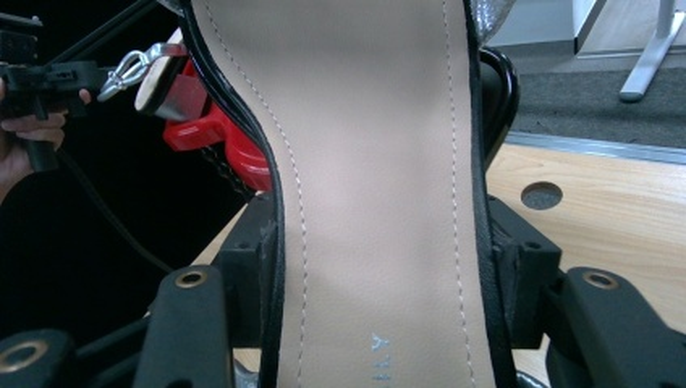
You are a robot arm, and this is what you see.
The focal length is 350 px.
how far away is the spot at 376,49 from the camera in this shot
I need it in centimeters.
Roughly 8.5 centimeters.
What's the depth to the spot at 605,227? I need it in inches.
Roughly 16.0 inches.
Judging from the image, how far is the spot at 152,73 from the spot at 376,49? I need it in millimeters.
299 millimeters
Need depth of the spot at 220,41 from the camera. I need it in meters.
It's 0.085 meters away.
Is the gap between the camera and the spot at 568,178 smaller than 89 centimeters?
yes
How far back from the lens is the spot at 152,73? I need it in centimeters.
Approximately 31.3 centimeters.
